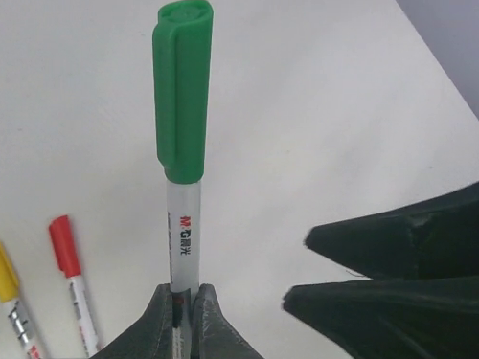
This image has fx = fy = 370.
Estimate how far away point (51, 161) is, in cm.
26.3
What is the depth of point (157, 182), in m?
0.292
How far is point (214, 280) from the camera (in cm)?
29.5
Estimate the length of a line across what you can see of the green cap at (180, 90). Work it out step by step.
Physical span ≈ 1.2 cm
Opposite edges: (154, 89), (207, 92)
Apparent span = √((207 - 154)² + (92 - 89)²) = 53 px
